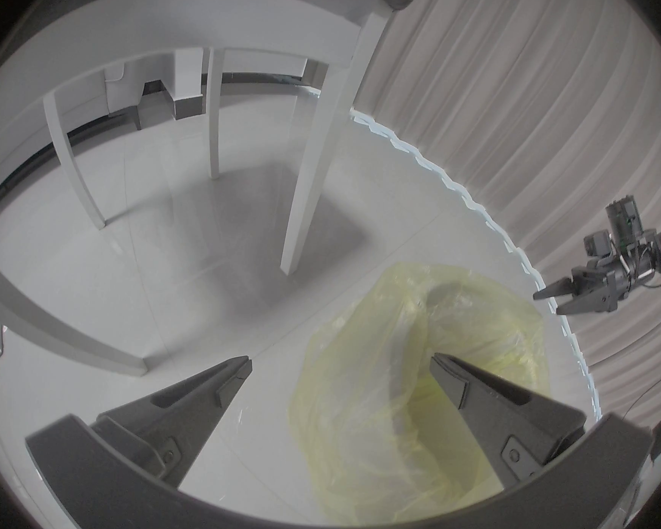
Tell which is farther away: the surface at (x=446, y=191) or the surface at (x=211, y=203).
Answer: surface at (x=446, y=191)
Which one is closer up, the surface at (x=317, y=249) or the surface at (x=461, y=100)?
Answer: surface at (x=317, y=249)
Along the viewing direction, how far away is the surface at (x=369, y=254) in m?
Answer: 0.506
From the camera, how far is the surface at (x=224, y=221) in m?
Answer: 0.426
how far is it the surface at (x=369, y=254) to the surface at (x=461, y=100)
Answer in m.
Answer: 1.185
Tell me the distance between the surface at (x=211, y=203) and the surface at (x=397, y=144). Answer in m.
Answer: 1.273
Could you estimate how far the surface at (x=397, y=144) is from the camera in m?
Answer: 1.191
